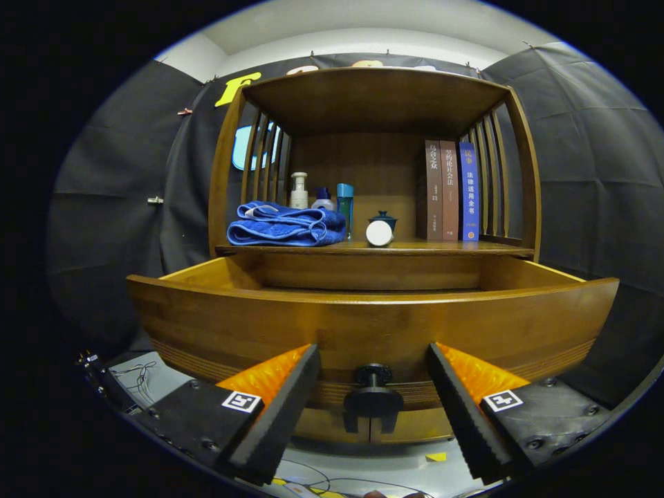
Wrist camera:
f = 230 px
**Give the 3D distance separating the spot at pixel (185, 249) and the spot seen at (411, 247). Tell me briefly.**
approx 1208 mm

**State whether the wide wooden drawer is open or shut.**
open

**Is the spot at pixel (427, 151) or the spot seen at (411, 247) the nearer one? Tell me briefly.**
The spot seen at (411, 247) is closer.

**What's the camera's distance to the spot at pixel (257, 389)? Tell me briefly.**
The spot at pixel (257, 389) sits about 86 mm away.

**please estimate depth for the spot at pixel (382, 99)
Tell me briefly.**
I'd estimate 397 mm.

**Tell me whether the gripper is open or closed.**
open

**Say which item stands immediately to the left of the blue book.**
A brown book stands immediately to the left of the blue book.

